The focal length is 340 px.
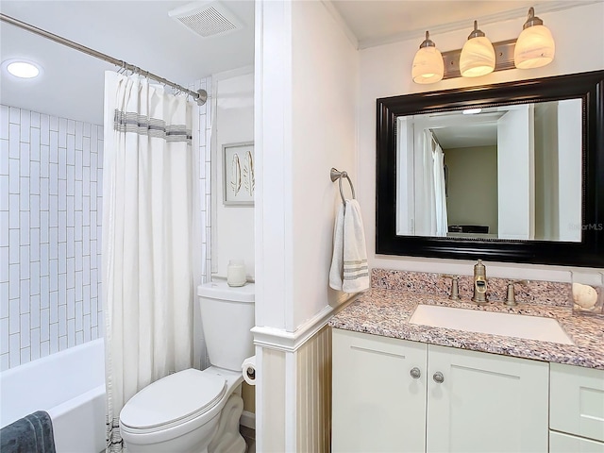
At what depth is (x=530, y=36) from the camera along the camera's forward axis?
4.49 feet

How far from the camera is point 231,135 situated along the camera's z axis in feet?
6.95

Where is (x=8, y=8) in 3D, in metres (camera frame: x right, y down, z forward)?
(-1.28, -0.95, 1.48)

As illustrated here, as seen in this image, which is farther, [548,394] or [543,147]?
[543,147]

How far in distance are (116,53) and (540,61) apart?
6.81ft

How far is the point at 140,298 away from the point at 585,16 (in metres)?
2.42

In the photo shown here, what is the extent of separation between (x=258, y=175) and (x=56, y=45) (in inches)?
53.4

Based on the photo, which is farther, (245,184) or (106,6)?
(245,184)

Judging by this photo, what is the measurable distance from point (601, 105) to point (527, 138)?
10.8 inches

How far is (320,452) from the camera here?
1.48 meters

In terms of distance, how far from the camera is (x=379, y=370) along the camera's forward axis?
4.04 feet

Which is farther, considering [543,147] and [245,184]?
[245,184]

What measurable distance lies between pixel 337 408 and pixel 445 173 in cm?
117

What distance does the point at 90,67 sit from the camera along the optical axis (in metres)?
1.93

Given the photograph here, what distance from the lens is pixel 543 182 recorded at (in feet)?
4.83

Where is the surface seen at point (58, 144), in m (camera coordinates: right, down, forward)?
(-1.79, -0.60, 2.48)

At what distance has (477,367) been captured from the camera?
43.1 inches

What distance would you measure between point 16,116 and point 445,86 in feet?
8.73

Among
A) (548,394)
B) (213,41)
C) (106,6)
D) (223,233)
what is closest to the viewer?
(548,394)

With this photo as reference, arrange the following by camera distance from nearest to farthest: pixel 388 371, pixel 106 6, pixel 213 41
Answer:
pixel 388 371 → pixel 106 6 → pixel 213 41

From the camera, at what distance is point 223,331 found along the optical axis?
1.86m

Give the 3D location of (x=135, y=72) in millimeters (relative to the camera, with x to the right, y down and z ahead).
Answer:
(-843, -781, 1716)

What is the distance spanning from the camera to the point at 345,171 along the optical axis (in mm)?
1697
